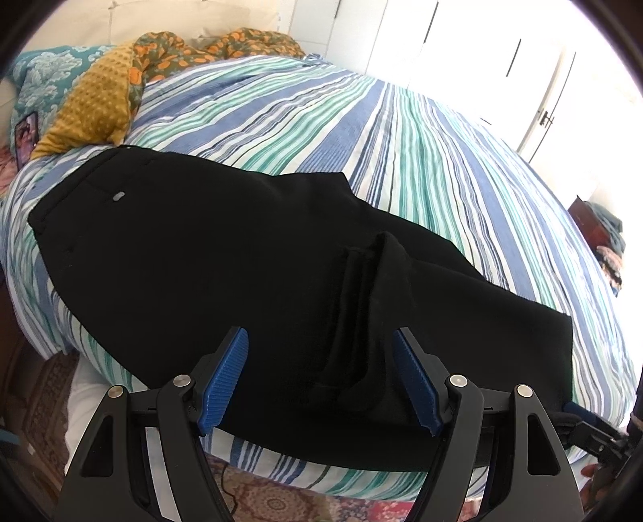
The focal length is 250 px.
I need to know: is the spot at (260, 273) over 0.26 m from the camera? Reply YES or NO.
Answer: NO.
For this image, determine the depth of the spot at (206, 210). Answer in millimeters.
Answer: It's about 172 mm away.
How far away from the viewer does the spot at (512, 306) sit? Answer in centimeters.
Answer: Around 16.2 cm.
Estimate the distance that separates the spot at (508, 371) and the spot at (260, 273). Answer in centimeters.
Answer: Close to 19.7 cm.
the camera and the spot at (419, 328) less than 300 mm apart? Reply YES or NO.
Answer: YES.
